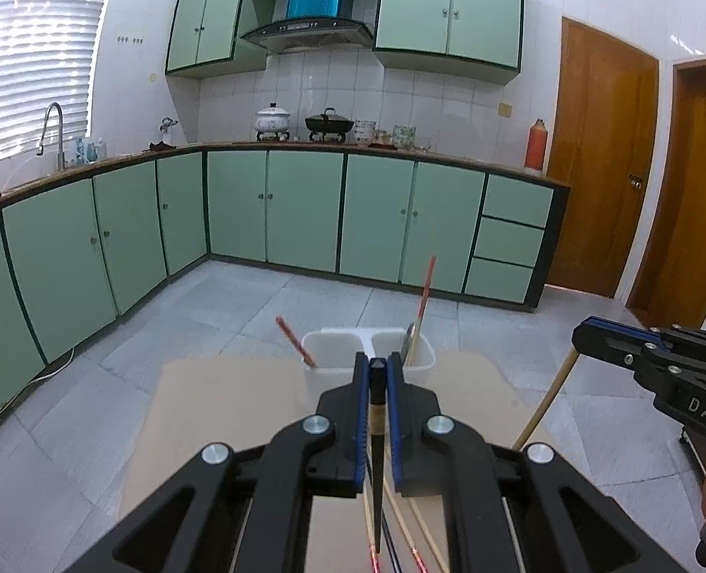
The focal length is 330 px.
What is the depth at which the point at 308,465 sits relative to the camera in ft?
0.225

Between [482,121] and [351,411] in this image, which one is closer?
[351,411]

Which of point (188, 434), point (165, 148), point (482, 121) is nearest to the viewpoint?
point (188, 434)

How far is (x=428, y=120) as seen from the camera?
1.874 metres

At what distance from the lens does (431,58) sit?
4.573 ft

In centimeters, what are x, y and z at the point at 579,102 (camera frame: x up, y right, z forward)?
(124.3, 148.5, 151.1)

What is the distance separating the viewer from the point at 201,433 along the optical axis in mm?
360

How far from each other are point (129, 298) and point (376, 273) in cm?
136.7

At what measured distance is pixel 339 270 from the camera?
1.892 metres

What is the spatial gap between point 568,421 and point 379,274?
4.088 ft

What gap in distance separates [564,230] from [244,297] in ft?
7.026

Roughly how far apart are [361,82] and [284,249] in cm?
123.1

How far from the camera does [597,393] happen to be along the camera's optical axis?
108.3 cm

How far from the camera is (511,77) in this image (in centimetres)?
138.8

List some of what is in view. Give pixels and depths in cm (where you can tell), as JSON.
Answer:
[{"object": "red-and-tan chopstick", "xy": [423, 303]}, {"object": "red chopstick", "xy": [295, 343], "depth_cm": 29.6}, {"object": "spoon", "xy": [408, 338], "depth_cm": 39.3}, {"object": "dark chopstick", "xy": [376, 472]}, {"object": "white two-compartment holder", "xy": [325, 383]}, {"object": "tan tabletop", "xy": [217, 414], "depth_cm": 39.3}]

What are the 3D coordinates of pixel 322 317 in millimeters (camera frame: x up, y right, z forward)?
(-149, -146, 1563)

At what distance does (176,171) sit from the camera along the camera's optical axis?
1578 mm

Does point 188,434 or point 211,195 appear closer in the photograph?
point 188,434
